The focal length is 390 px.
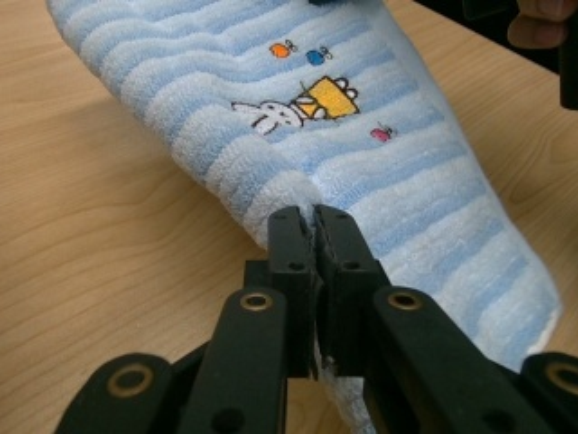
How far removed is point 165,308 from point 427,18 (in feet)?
1.183

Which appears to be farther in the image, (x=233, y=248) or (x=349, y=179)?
(x=233, y=248)

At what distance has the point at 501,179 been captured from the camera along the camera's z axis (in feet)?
0.797

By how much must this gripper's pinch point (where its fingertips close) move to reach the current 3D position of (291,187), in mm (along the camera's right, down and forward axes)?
(-3, -16, 3)

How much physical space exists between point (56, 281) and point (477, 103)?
0.956 feet

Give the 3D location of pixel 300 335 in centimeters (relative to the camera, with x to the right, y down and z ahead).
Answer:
(0.2, 2.4, 8.0)

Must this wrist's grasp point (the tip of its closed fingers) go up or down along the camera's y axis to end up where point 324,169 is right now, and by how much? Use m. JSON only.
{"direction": "up", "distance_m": 0.027}

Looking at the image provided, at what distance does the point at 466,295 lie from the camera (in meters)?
0.168

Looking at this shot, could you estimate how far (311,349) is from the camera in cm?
8.3

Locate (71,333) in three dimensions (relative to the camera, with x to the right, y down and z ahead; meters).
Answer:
(-0.084, 0.045, 0.146)

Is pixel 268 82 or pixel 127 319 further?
pixel 268 82

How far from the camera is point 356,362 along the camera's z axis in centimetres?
8.2

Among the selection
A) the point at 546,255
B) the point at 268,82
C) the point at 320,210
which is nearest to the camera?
the point at 320,210

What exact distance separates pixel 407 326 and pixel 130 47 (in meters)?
0.144

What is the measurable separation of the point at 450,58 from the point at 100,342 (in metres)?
0.331

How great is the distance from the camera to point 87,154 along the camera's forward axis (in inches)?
8.02

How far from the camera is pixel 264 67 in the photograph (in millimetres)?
176

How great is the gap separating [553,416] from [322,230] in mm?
56

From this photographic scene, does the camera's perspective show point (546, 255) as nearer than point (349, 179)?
No

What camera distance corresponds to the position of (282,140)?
156 mm

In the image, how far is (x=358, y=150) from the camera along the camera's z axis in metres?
0.170

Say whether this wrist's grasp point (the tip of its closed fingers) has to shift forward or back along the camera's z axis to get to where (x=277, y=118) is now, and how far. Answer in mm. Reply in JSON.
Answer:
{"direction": "forward", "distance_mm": 49}

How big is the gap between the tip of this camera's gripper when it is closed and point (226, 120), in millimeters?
48

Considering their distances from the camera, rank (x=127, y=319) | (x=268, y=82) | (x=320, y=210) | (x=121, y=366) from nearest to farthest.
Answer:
(x=121, y=366) → (x=320, y=210) → (x=127, y=319) → (x=268, y=82)

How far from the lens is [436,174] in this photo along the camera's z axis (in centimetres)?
18.0

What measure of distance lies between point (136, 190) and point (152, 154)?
0.089 ft

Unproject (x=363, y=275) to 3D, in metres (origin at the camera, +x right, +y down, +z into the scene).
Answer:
(0.015, 0.011, 0.078)
